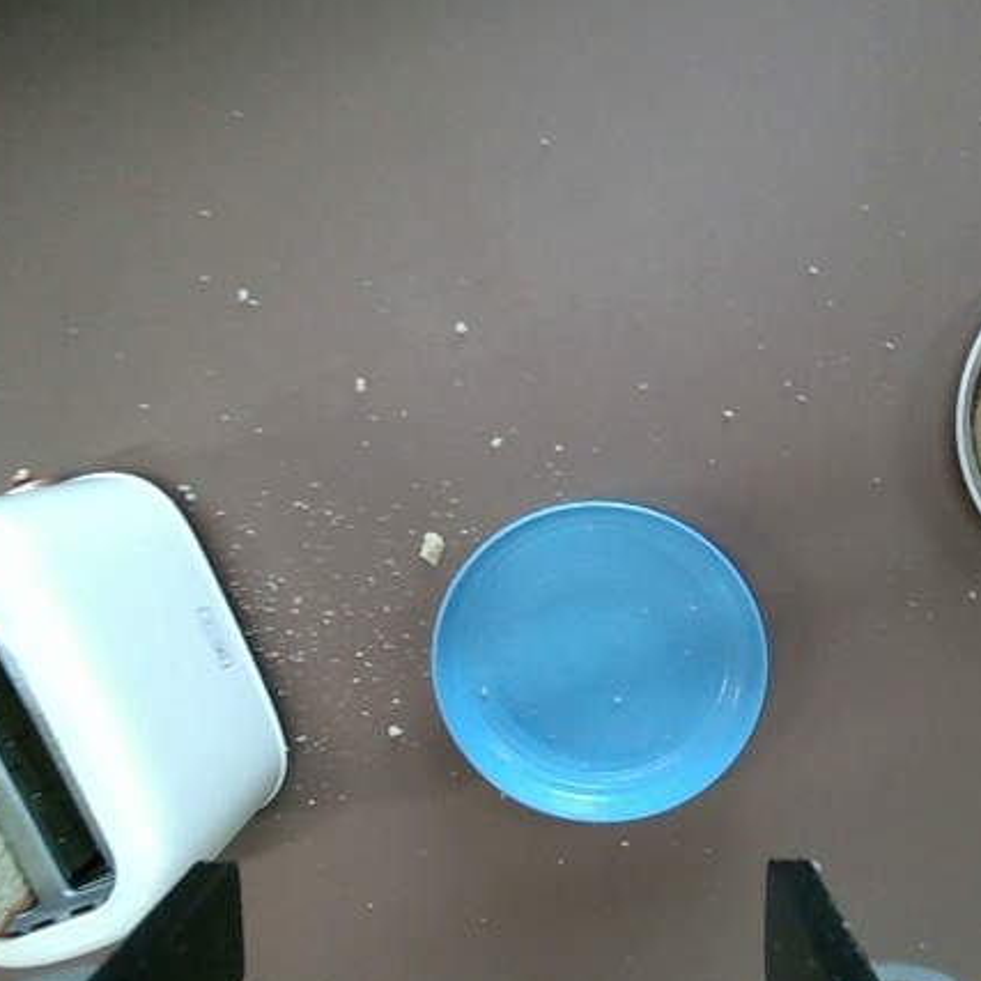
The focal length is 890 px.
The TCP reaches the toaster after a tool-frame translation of 22.2 centimetres left, 0.8 centimetres up and 24.2 centimetres forward.
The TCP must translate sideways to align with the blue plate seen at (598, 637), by 3.1 centimetres right.
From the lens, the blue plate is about 54.1 centimetres away.
